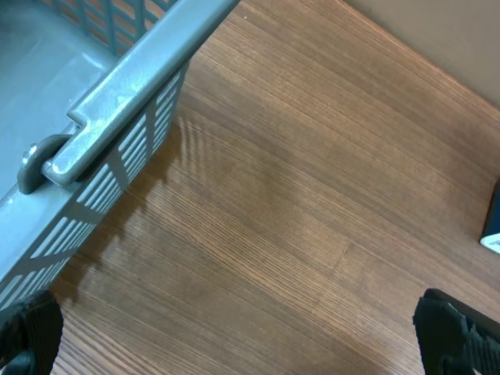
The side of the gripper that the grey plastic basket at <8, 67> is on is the left.
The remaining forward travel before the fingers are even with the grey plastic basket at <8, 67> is 30 centimeters.
